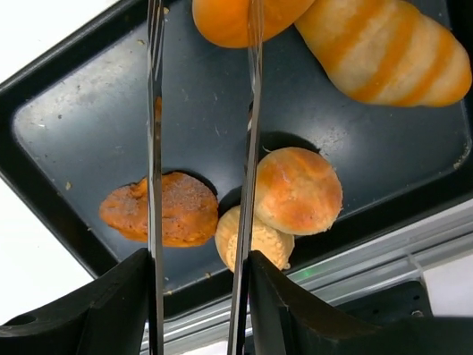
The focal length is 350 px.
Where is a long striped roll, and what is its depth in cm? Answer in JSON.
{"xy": [384, 49], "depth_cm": 20.3}
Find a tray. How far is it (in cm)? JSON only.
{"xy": [54, 134], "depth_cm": 26.8}
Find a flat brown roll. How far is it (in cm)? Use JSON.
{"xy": [188, 210], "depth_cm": 26.4}
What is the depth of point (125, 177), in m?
0.285
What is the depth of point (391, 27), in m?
0.198
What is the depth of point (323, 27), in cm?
20.5
